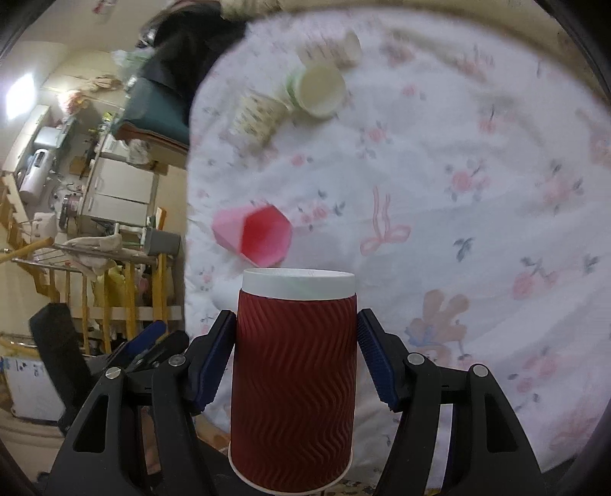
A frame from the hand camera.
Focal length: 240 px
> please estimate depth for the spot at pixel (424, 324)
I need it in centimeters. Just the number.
17
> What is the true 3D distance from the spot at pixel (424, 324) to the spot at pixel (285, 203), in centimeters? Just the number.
20
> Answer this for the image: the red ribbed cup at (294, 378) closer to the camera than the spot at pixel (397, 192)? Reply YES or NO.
YES
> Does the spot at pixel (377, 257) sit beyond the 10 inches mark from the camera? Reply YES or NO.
NO
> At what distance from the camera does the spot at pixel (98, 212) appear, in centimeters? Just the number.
172
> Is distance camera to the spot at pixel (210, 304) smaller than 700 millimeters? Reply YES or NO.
YES
